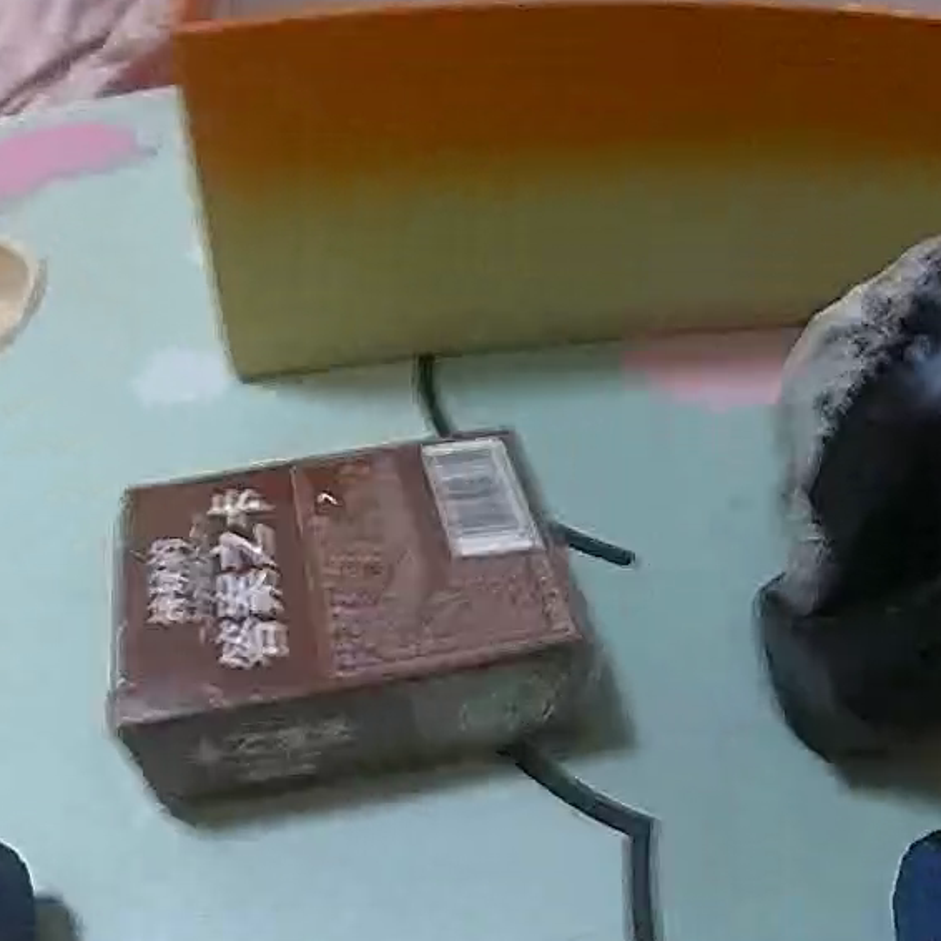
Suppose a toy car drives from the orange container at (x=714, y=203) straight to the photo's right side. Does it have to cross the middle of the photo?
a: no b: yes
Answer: a: no
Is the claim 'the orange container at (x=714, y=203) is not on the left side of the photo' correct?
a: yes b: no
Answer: a: yes
